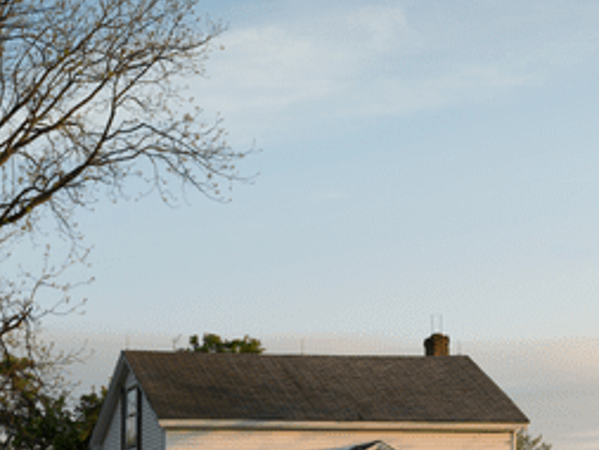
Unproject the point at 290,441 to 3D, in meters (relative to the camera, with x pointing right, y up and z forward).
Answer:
(-0.21, -4.78, 32.02)

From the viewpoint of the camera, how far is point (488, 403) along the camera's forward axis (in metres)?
33.9

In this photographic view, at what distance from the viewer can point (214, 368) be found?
111 feet

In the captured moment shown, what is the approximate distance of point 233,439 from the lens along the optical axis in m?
31.7

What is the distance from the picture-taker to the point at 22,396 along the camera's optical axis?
91.9 feet

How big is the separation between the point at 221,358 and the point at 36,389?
743 centimetres

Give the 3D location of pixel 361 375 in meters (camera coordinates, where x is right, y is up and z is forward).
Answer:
(1.48, -3.62, 35.06)

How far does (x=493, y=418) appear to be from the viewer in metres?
33.2

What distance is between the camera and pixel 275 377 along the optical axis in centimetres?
3412

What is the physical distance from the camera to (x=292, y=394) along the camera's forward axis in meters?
33.3

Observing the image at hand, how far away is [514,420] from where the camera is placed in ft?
109

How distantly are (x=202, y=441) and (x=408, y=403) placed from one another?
5.08 m

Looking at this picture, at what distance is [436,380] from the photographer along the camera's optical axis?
35047mm

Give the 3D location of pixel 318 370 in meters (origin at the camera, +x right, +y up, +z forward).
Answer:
(0.45, -3.51, 35.00)
